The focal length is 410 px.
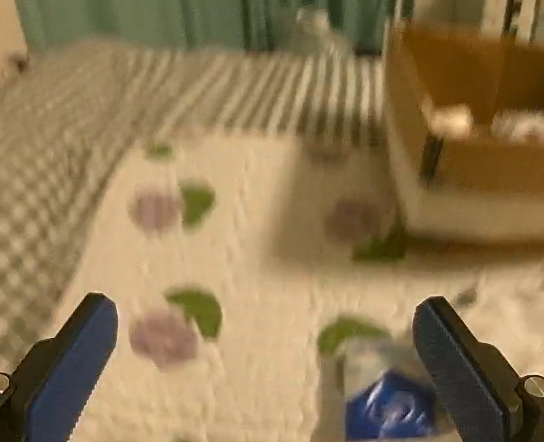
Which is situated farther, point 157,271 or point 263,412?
point 157,271

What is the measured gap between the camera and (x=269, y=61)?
20.75 inches

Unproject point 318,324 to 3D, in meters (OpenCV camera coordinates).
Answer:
(0.032, 0.071, 0.277)

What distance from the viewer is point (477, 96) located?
0.376 m

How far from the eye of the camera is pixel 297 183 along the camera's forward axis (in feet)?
1.126

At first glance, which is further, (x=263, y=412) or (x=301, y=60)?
(x=301, y=60)

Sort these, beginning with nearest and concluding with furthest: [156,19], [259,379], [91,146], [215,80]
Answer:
[259,379] < [91,146] < [215,80] < [156,19]

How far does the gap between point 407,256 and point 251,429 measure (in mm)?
170

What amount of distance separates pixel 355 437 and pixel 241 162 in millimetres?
239

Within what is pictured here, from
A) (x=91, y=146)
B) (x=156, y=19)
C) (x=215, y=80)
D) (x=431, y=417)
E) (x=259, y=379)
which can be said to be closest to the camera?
(x=431, y=417)

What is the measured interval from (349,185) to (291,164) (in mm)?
53

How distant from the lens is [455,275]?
29.1 cm

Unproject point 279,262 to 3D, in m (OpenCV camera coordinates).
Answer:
(0.006, 0.031, 0.305)

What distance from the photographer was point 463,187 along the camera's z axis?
0.236 meters

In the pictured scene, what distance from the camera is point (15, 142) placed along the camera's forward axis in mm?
331

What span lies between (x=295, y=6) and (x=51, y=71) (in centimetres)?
178.9

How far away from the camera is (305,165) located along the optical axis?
35.3 cm

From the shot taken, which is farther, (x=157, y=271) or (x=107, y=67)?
(x=107, y=67)

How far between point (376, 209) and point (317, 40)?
127.1 cm

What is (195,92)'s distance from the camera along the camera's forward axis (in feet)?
1.484

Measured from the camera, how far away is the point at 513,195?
0.774 feet

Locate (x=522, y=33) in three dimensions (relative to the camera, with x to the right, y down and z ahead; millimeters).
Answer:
(1088, -778, 1395)

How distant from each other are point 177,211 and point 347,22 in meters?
2.009
